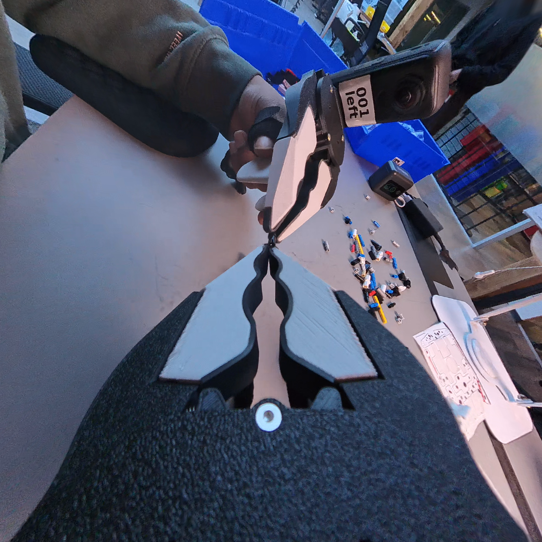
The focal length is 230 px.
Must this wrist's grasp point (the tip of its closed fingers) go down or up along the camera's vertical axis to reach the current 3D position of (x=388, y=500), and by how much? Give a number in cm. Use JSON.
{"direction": "down", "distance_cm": 5.5}

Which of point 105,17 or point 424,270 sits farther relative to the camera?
point 424,270

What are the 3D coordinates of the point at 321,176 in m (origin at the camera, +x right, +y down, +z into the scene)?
(0.043, -0.081, 0.193)

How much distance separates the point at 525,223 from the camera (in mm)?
2915

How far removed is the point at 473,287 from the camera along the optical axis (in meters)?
2.15

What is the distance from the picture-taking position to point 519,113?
3.39 metres

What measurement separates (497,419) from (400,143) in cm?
57.5

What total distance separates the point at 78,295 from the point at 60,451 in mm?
89

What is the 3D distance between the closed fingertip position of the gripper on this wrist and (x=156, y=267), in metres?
0.10

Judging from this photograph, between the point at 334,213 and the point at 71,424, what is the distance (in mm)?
386

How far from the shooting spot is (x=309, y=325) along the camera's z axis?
0.08 metres

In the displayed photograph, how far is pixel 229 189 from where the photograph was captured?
282mm

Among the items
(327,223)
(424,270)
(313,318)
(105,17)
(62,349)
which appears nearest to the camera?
(313,318)

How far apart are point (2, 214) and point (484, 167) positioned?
547.2 centimetres

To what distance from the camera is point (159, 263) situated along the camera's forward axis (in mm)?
194

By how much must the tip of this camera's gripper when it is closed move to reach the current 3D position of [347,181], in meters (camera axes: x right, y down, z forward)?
(0.159, -0.173, 0.321)

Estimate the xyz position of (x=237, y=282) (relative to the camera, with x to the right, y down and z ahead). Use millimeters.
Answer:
(-15, 5, 102)

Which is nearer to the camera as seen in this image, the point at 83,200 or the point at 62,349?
the point at 62,349

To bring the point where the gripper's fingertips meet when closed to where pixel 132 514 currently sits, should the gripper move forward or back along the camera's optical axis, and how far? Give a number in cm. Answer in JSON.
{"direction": "back", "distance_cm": 11.4}

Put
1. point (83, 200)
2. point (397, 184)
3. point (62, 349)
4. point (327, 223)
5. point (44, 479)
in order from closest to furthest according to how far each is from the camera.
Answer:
1. point (44, 479)
2. point (62, 349)
3. point (83, 200)
4. point (327, 223)
5. point (397, 184)

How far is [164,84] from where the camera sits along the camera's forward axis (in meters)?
0.24

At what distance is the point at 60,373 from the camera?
134 millimetres

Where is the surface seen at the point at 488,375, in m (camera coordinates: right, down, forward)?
(0.361, 0.174, 0.378)

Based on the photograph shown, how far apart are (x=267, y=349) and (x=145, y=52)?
0.31 metres

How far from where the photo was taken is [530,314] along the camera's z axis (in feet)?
8.86

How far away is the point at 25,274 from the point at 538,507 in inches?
24.16

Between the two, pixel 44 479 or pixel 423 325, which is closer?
pixel 44 479
